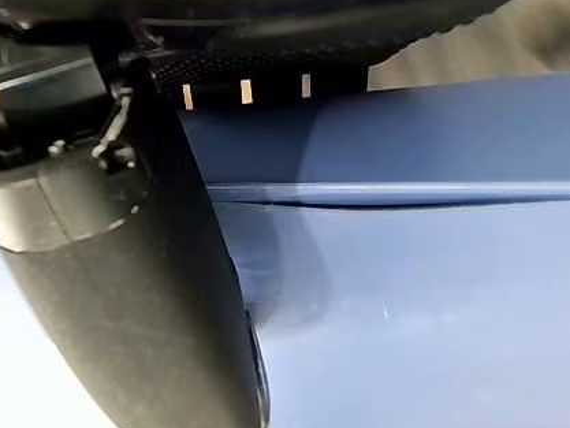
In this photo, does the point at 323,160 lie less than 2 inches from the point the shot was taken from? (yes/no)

no

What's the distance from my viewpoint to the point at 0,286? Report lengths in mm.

approx. 82 millimeters

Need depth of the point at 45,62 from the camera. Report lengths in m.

approx. 0.044 meters

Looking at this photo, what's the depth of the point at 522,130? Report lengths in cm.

approx. 8.8 centimeters

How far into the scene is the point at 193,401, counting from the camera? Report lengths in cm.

approx. 6.8 centimeters

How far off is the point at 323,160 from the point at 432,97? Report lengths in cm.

approx. 3.3 centimeters

